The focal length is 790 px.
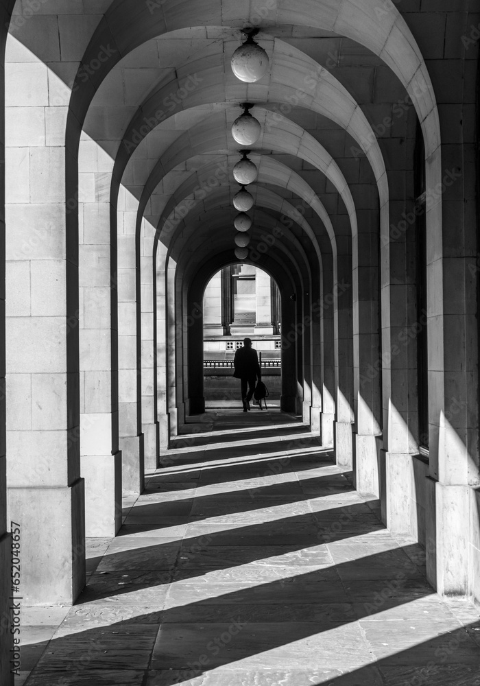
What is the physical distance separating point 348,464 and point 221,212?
27.5 feet

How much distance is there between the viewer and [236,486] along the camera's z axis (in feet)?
35.6

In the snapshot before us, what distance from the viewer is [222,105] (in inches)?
415

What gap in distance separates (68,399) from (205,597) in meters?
1.81

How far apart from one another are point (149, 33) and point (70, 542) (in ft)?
15.0

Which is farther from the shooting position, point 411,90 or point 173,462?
point 173,462

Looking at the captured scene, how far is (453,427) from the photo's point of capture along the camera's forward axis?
6.00 metres

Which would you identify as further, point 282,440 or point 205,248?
point 205,248

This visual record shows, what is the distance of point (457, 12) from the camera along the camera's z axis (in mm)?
6035

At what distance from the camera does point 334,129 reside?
10.4m

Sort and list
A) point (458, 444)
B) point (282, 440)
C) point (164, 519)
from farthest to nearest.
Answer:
point (282, 440) → point (164, 519) → point (458, 444)

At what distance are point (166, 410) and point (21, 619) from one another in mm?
10205

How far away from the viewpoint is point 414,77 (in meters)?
6.52

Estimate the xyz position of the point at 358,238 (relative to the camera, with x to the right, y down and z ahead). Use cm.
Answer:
(151, -133, 1004)

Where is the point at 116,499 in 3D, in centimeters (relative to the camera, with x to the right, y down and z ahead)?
(-127, 161, 810)

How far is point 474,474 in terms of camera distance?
5957 mm

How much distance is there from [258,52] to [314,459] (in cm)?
762

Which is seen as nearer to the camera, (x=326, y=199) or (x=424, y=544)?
(x=424, y=544)

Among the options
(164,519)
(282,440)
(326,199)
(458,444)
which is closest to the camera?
(458,444)

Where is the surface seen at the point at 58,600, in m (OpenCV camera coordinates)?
(-1.34, 1.91, 5.86)

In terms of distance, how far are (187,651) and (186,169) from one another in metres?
9.82

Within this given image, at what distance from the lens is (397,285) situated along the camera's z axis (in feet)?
26.8

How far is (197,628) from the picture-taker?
5.19 metres
